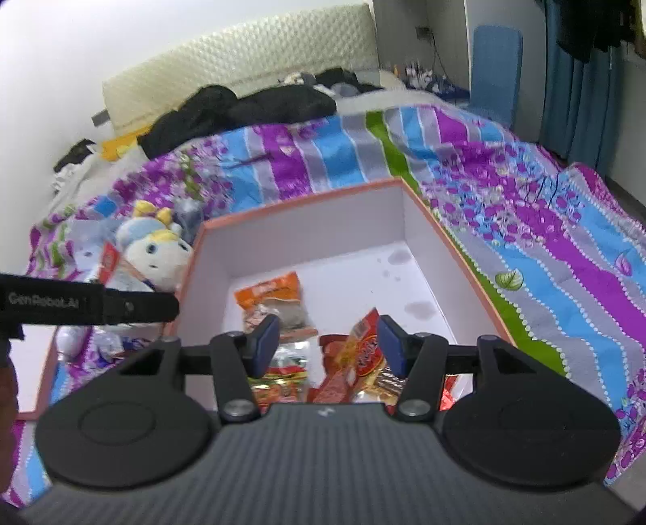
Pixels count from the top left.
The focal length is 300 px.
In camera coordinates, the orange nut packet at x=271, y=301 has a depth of 15 inches.
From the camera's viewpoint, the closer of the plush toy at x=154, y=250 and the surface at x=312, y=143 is the plush toy at x=154, y=250.
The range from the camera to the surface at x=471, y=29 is 48 inches.
